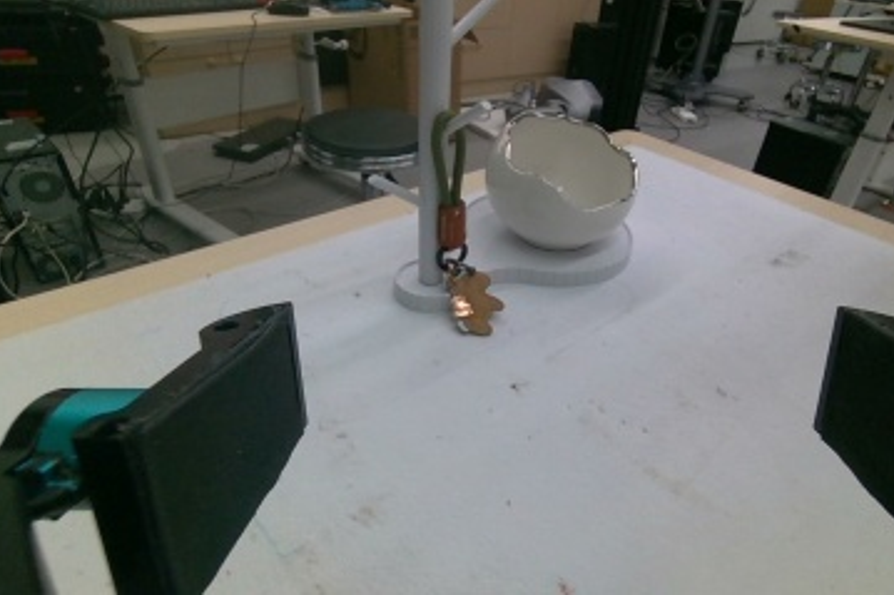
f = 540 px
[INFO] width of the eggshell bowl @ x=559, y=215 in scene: 5 in
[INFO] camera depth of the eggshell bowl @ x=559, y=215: 17 in
